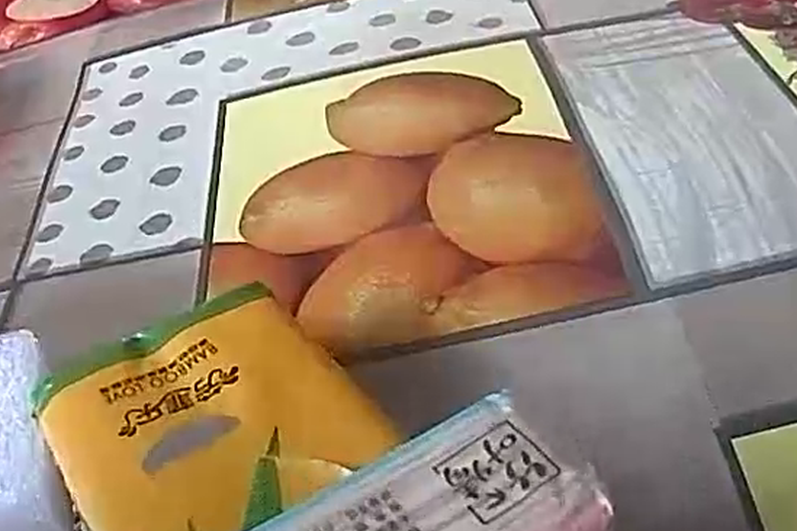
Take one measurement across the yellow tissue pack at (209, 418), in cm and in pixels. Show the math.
Actual size ≈ 4.9 cm
Edge pixels: (71, 494), (327, 354)
Size in pixels = √((327 − 71)² + (494 − 354)²) = 292 px
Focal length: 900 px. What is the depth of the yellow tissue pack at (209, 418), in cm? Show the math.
Distance from the camera = focal length × actual size ÷ size in pixels = 900 × 4.9 ÷ 292 = 15.1 cm
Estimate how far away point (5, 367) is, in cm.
18.0
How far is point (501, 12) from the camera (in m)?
0.278
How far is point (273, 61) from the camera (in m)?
0.288
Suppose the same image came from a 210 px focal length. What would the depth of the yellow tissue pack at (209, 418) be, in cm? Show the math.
Distance from the camera = focal length × actual size ÷ size in pixels = 210 × 4.9 ÷ 292 = 3.5 cm
